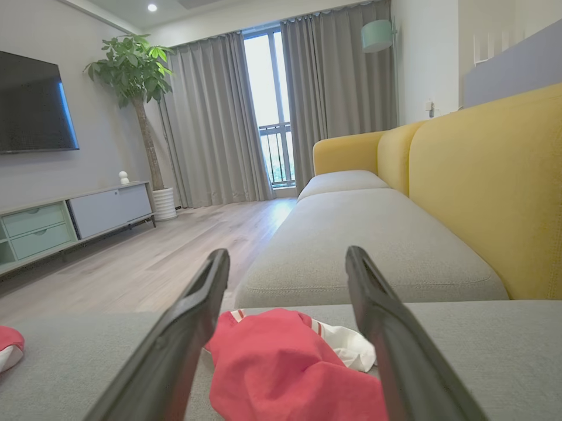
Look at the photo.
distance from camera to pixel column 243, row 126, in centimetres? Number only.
381.0
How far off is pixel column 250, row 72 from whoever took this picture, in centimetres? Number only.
380.7
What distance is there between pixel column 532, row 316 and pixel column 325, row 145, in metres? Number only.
2.563
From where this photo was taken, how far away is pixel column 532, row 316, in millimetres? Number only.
353
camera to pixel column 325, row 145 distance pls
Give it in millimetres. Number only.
2801
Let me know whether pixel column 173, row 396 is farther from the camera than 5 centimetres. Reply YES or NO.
YES.
